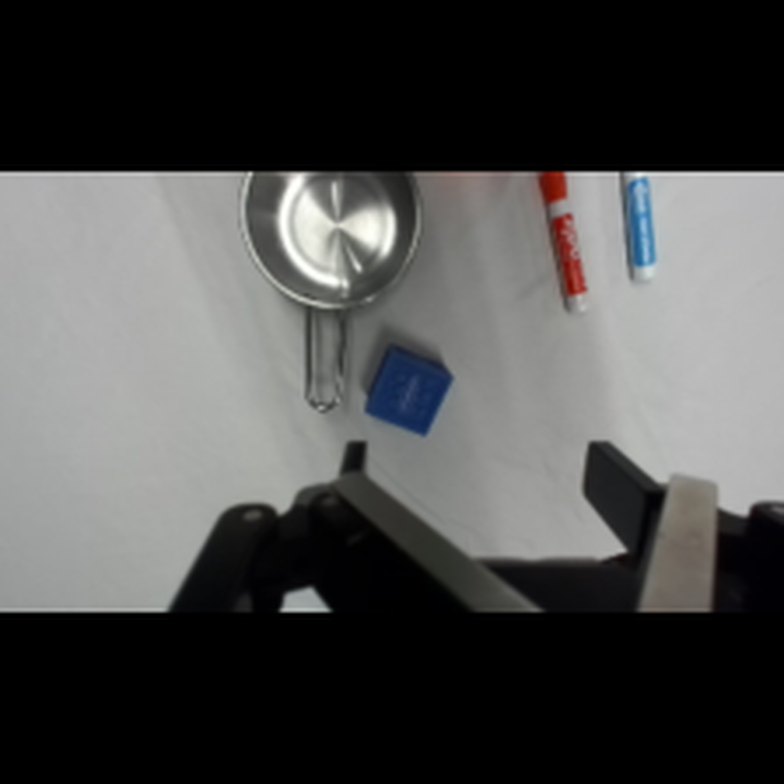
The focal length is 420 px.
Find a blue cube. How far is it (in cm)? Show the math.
Location: (407, 386)
Endpoints: (377, 377), (439, 401)
Apparent span = sqrt((439 - 377)^2 + (401 - 377)^2) = 66 px
Physical span ≈ 5.5 cm
Depth = focal length * physical span / apparent span = 420 * 5.5 / 66 = 35.0 cm
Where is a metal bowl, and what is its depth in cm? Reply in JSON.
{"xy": [330, 232], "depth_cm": 36.0}
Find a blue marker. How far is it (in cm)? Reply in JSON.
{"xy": [638, 225], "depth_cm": 35.5}
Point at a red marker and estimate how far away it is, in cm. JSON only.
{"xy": [561, 236], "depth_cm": 35.5}
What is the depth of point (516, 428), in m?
0.410
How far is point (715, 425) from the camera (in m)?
0.416
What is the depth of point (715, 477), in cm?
42.9
